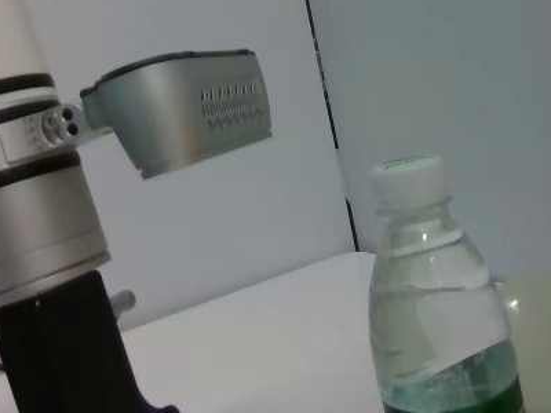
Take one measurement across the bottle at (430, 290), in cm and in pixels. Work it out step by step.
True span ~ 5.2 cm
Endpoints: (370, 301), (492, 280)
Span in pixels = sqrt((492 - 370)**2 + (301 - 280)**2) = 124 px
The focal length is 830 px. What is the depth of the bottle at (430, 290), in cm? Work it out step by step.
Depth = focal length * true span / span in pixels = 830 * 5.2 / 124 = 34.8 cm
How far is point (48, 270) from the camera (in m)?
0.35
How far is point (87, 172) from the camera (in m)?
0.81
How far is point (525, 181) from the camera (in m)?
0.68
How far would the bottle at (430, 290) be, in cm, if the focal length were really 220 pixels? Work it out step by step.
Depth = focal length * true span / span in pixels = 220 * 5.2 / 124 = 9.2 cm
